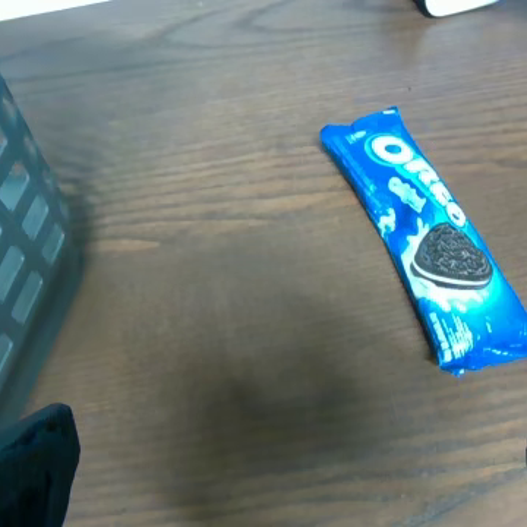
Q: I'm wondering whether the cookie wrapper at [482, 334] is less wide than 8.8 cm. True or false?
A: true
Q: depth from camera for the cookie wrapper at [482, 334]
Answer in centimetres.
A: 24.1 cm
